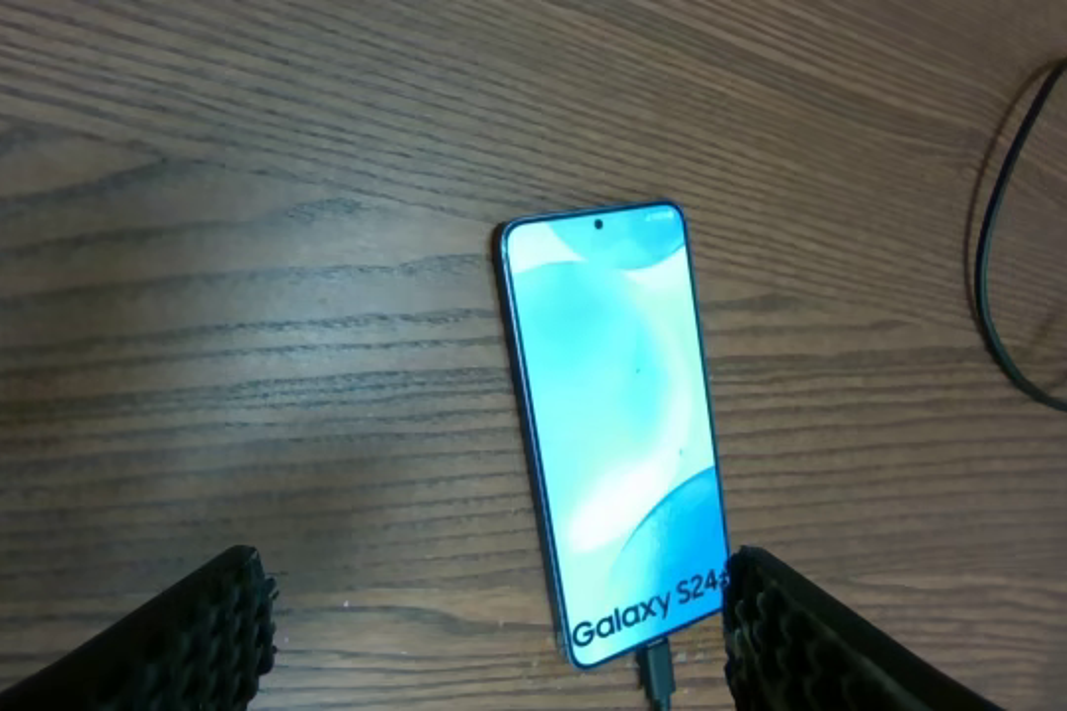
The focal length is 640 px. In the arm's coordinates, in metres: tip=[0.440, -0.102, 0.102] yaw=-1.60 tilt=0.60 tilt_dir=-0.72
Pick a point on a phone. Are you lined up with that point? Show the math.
Phone: at (613, 425)
Spot straight below the gripper: (328, 463)
Error right in the image ≈ 0.097 m
Error up in the image ≈ 0.009 m
Image right, in the arm's axes = (cos(yaw), sin(yaw)) = (cos(-1.60), sin(-1.60)) = (-0.029, -1.000)
Image up, in the arm's axes = (-sin(yaw), cos(yaw)) = (1.000, -0.029)
Move = error right × image right + error up × image up = 0.097 × (-0.029, -1.000) + 0.009 × (1.000, -0.029) = (0.006, -0.097) m
New position = tip + move = (0.440, -0.102) + (0.006, -0.097) = (0.446, -0.199) m
Length of the move = √(0.006² + (-0.097)²) = 0.097 m
Lined up (within 0.02 m)? 0.097 ≥ 0.02, so no
